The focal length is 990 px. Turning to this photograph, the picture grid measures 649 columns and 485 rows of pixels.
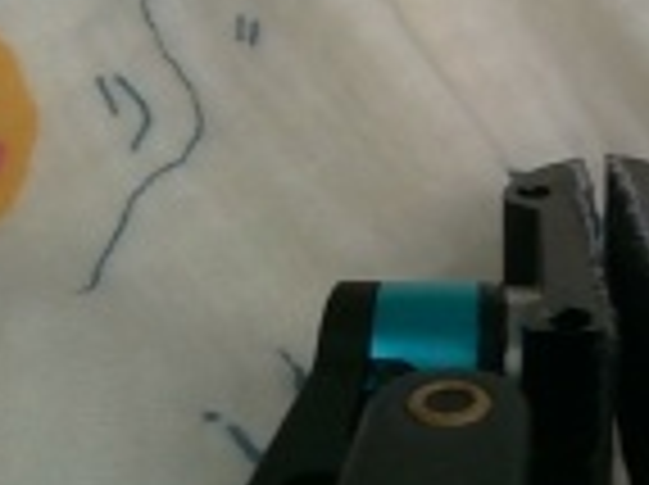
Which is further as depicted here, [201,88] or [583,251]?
[201,88]

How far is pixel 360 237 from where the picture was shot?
10.9 centimetres

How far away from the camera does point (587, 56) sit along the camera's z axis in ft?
0.400

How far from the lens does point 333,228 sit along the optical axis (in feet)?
0.390

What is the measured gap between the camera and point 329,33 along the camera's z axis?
12.9cm

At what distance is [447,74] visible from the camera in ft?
0.408

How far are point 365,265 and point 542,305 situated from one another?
29 mm

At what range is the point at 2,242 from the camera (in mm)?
127

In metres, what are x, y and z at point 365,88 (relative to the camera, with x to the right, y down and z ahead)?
(0.006, -0.020, 0.126)

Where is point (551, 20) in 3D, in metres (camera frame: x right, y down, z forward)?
(0.030, -0.029, 0.124)

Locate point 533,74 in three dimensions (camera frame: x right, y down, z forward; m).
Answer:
(0.027, -0.021, 0.122)

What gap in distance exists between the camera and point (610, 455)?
77 millimetres

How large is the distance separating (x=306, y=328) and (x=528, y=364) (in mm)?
44

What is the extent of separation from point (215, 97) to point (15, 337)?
0.122ft

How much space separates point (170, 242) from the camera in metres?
0.123

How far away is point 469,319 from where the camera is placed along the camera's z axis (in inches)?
3.28

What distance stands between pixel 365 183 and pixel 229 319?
2.3cm
